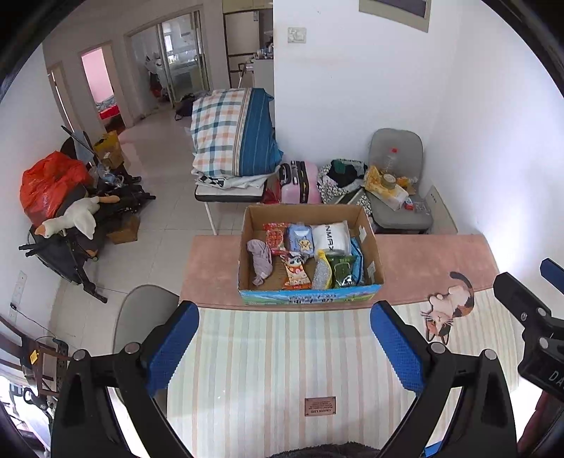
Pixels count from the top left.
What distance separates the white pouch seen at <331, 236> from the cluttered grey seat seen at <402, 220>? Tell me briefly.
Estimated: 749 mm.

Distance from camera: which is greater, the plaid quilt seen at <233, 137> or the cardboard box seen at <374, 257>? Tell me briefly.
The more distant is the plaid quilt.

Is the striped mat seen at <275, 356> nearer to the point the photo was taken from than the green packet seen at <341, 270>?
yep

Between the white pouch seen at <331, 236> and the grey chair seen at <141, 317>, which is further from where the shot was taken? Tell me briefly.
Farther: the white pouch

